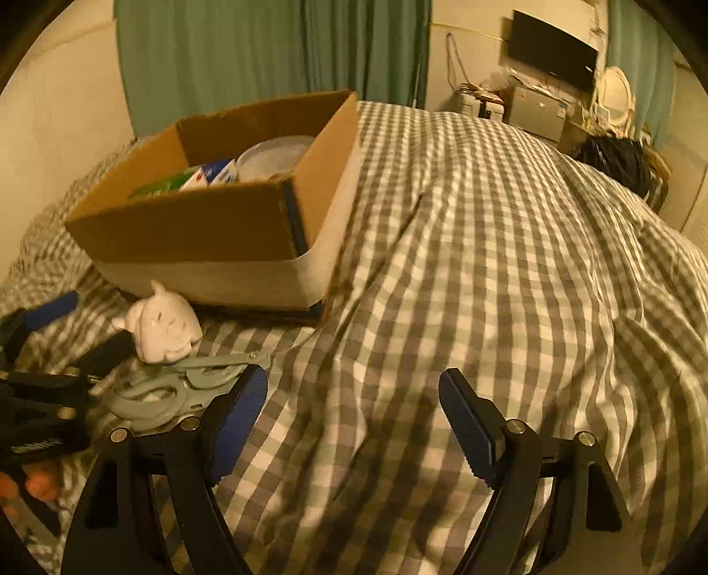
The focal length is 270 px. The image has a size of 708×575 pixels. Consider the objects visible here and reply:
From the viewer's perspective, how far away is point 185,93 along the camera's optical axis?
2.344ft

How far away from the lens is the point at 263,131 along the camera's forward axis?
23.7cm

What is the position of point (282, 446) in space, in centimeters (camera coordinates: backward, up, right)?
(-13.1, -8.3, -3.9)

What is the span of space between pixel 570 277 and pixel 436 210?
0.130 metres

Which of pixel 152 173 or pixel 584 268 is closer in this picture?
pixel 584 268

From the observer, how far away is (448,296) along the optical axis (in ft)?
0.561

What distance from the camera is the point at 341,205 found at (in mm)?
184

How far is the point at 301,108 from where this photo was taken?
21.6 centimetres

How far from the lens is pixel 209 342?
174mm

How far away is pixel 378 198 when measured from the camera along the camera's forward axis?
254 mm

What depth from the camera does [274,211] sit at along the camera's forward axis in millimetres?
106

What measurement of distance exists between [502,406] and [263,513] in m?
0.134

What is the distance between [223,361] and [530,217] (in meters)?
0.290

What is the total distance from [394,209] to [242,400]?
206mm

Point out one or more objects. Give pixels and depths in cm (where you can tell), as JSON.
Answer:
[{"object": "open cardboard box", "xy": [199, 230], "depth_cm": 11.5}, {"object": "blue-and-white pack", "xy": [217, 173], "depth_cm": 22.5}, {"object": "small white animal figurine", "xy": [161, 325], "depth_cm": 13.9}, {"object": "dark bag", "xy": [615, 164]}, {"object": "checked bed cover", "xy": [486, 266], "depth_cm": 18.5}, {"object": "round white tub", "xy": [274, 155], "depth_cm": 16.0}]

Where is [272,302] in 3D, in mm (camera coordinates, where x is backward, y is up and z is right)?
(-161, -4, -49)

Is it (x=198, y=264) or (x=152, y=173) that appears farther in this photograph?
(x=152, y=173)

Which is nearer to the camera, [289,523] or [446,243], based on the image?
[289,523]
